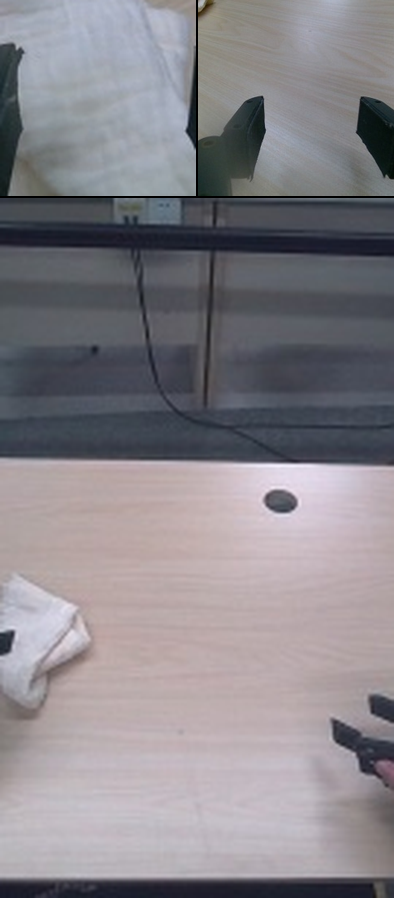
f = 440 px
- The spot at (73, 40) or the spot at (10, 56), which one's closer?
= spot at (10, 56)
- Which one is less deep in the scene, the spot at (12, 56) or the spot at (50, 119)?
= spot at (12, 56)
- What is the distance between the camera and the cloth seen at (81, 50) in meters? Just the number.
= 0.162
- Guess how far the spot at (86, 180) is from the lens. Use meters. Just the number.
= 0.151
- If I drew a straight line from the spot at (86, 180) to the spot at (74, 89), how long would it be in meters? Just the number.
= 0.032
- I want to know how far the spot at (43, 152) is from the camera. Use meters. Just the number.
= 0.152
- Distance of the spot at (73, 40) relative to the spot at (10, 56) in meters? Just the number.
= 0.076
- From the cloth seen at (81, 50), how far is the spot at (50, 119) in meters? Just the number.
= 0.029
